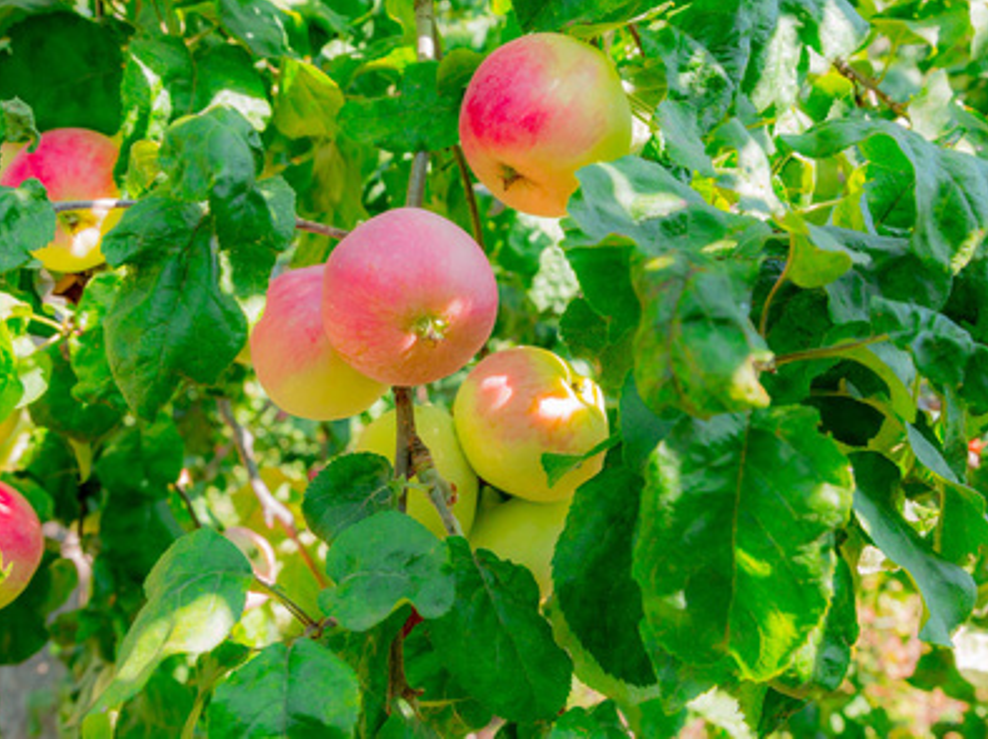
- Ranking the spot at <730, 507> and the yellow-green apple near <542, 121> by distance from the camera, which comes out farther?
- the yellow-green apple near <542, 121>
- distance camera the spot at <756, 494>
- about 425 mm
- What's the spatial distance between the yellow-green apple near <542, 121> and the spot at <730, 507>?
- about 200 mm
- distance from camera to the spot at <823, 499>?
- about 417 mm
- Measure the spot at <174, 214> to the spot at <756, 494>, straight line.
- about 235 mm
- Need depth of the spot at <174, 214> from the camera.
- about 527 mm
